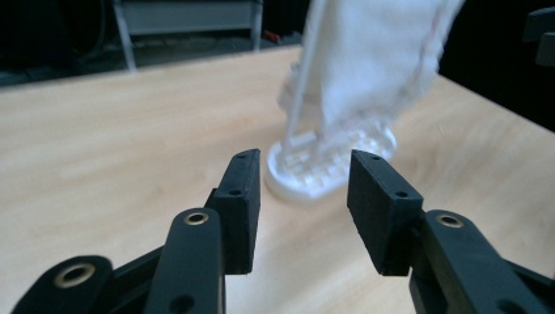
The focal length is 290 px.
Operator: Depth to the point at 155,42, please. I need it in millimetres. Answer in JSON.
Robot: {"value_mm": 1926}
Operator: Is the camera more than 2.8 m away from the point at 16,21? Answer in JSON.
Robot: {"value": false}
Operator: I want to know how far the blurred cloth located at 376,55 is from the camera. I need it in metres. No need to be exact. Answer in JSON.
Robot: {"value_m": 0.20}
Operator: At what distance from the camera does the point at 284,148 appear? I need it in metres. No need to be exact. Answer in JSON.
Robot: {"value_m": 0.24}
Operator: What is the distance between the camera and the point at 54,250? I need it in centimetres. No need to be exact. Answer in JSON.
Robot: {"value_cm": 21}
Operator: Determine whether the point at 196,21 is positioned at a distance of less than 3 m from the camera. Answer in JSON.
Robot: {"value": true}
